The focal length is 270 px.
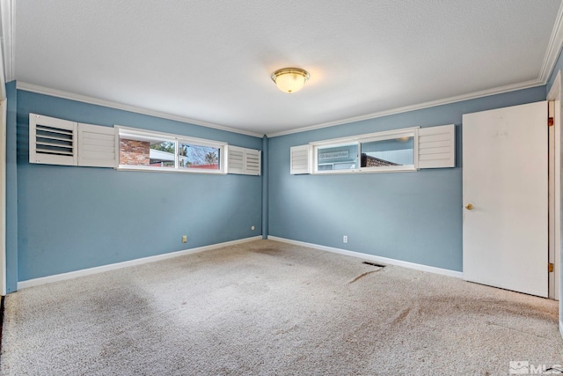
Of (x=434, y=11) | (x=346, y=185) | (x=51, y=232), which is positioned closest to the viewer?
(x=434, y=11)

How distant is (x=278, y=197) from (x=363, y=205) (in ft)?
6.42

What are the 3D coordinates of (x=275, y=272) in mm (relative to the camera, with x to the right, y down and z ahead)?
(-79, 1165, 3715)

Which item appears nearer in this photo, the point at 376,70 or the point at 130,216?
the point at 376,70

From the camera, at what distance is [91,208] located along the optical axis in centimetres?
362

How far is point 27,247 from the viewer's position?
3156 mm

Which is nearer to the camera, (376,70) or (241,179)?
(376,70)

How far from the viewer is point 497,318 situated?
243 centimetres

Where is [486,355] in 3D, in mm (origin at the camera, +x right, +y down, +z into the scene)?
(1445, 1181, 1902)

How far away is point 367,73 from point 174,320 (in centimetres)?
305

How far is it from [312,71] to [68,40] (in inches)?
84.7

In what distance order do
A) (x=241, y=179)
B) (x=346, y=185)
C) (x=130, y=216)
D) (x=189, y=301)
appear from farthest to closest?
(x=241, y=179) > (x=346, y=185) > (x=130, y=216) > (x=189, y=301)

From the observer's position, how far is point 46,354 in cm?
188

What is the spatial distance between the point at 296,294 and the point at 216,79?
8.30 ft

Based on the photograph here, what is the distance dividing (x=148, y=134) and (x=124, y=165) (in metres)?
0.59

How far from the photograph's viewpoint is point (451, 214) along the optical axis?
3611 millimetres

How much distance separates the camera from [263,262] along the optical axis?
13.7 ft

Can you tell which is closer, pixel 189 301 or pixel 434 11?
pixel 434 11

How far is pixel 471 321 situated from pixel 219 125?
4629 mm

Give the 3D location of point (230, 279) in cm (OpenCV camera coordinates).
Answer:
(-65, 116, 342)

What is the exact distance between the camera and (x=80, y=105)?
139 inches

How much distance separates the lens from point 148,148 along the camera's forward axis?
433cm

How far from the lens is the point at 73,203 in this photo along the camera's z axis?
347 cm
